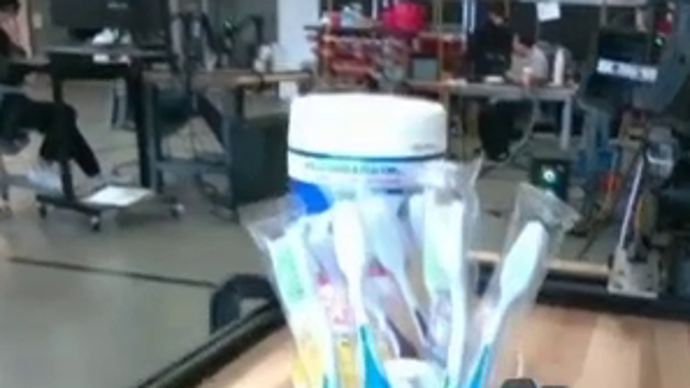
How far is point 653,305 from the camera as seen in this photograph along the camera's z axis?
27.93 inches

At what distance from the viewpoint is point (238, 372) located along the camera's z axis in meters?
0.583

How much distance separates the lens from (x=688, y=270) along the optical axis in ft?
2.318

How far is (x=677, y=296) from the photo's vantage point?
71.3 centimetres

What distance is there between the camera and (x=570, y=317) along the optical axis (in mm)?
705

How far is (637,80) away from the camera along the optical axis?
558 mm
